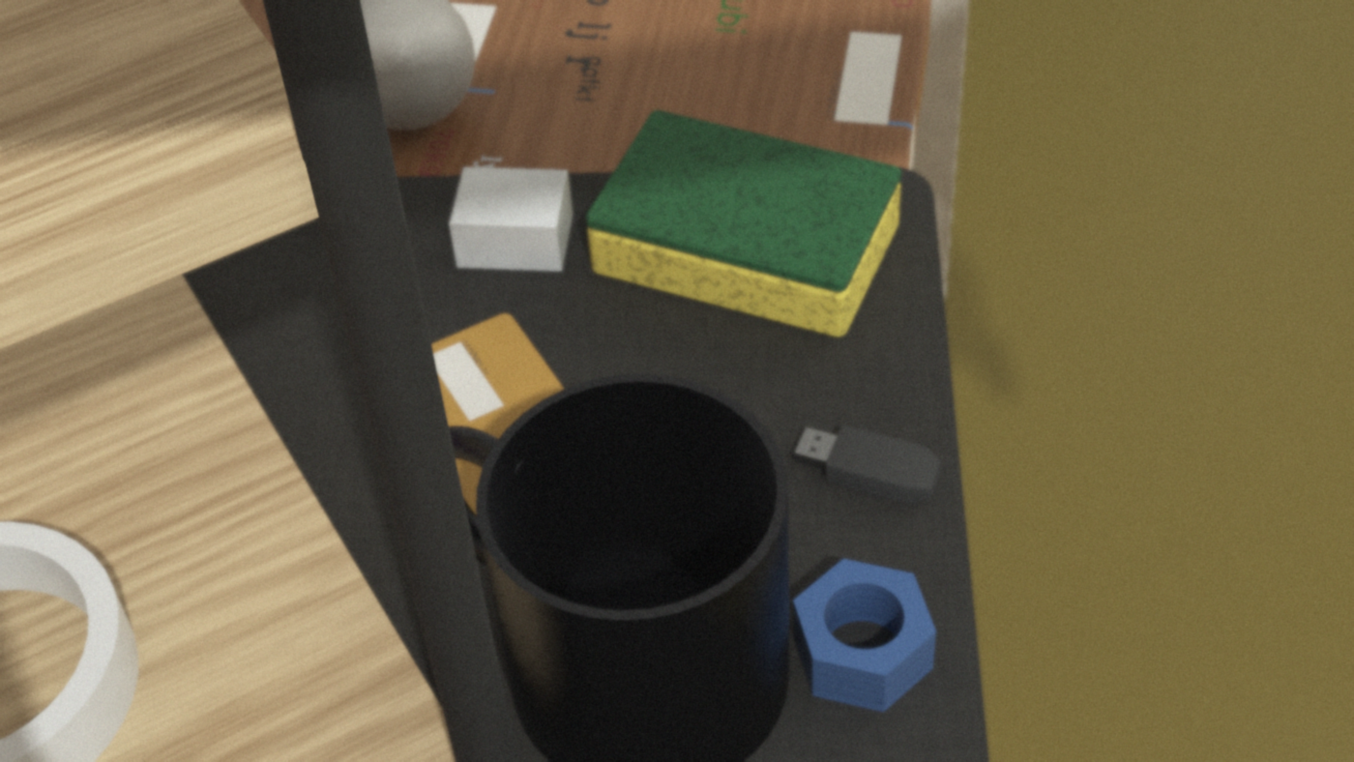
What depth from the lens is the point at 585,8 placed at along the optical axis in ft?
2.740

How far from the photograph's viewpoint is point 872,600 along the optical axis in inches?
24.04

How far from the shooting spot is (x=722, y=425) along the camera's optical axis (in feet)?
1.870

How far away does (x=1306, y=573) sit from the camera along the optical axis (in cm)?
152.0

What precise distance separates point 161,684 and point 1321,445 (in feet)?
3.991

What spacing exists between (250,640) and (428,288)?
17.0 cm

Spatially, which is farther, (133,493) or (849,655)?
(133,493)

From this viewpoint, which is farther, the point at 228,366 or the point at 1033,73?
the point at 1033,73

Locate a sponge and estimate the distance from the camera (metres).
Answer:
(746, 220), 0.701 metres

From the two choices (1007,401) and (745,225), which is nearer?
(745,225)

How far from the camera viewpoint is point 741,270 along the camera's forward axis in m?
0.695

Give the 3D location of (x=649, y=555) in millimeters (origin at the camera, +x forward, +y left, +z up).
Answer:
(632, 9, -56)

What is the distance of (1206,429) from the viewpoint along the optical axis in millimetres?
1620

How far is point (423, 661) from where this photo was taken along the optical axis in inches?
24.31

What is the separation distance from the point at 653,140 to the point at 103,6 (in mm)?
337

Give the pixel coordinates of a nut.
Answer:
[868, 602]

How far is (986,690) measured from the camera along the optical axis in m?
1.463

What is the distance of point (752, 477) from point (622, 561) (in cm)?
7.8

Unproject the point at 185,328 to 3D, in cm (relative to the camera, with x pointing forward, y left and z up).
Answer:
(70.0, 17.6, 1.9)
